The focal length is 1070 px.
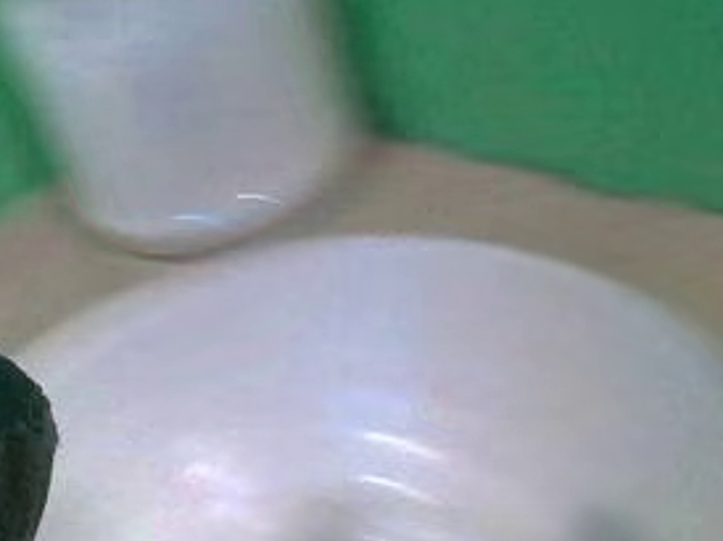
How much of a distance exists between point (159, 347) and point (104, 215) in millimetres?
143

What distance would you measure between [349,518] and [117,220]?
0.550 feet

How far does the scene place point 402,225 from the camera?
1.134ft

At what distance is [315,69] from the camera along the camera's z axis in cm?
34.0

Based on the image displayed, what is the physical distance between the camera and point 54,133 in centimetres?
35.5

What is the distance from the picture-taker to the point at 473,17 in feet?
1.078

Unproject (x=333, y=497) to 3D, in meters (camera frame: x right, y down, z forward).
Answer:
(-0.006, 0.049, 0.226)

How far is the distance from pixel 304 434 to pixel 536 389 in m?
0.052

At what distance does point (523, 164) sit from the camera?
0.348 meters

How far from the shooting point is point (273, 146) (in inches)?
13.36

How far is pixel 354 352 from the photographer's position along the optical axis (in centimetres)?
22.6

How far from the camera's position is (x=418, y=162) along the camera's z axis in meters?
0.373

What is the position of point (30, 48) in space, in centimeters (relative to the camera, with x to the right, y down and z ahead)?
(-10.3, -6.9, 33.2)

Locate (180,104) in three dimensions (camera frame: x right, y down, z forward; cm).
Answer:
(-5.5, -5.0, 32.4)

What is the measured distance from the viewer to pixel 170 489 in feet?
0.726
